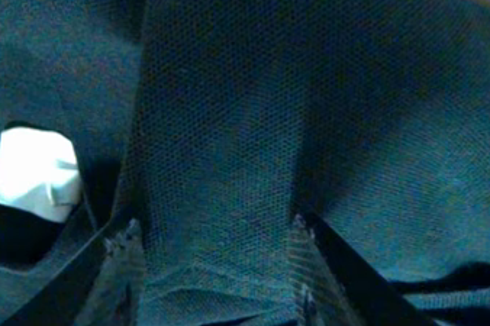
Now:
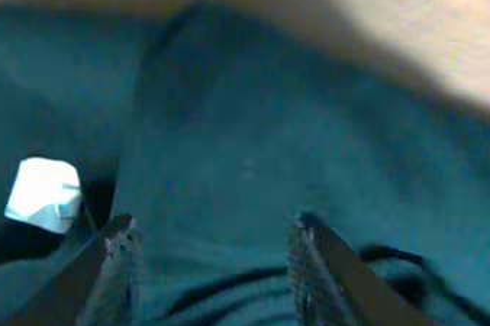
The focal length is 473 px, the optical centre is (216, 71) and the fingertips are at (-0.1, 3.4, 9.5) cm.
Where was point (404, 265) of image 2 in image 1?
out of view
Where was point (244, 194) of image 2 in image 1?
[305, 202]
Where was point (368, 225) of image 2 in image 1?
[487, 243]
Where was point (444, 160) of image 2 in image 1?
out of view
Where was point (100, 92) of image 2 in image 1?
[99, 37]
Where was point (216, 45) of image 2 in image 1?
out of view
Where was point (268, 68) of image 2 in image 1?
[357, 10]
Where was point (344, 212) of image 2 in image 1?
[455, 225]
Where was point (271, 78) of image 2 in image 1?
[361, 26]
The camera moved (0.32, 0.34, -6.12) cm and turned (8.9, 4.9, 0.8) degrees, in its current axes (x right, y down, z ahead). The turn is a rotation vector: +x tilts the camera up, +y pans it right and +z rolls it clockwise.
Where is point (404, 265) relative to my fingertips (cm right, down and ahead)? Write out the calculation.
Match in image 1: out of view, so can't triangulate
Estimated depth ≈ 18.1 cm
Right of the camera = (x − centre x) × depth ÷ focal length = (404 − 216) × 18.1 ÷ 473 = 7.2 cm
Down from the camera = (y − centre y) × depth ÷ focal length = (265 − 71) × 18.1 ÷ 473 = 7.4 cm
Offset = (right, down, depth) − fingertips = (7.2, 7.4, 18.1) − (-0.1, 3.4, 9.5) = (7.3, 4.0, 8.6) cm
Between the fingers? no
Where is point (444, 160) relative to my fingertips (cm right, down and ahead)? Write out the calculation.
Match in image 1: out of view, so can't triangulate
Estimated depth ≈ 17.5 cm
Right of the camera = (x − centre x) × depth ÷ focal length = (444 − 216) × 17.5 ÷ 473 = 8.4 cm
Down from the camera = (y − centre y) × depth ÷ focal length = (160 − 71) × 17.5 ÷ 473 = 3.3 cm
Offset = (right, down, depth) − fingertips = (8.4, 3.3, 17.5) − (-0.1, 3.4, 9.5) = (8.5, -0.1, 8.0) cm
Between the fingers? no
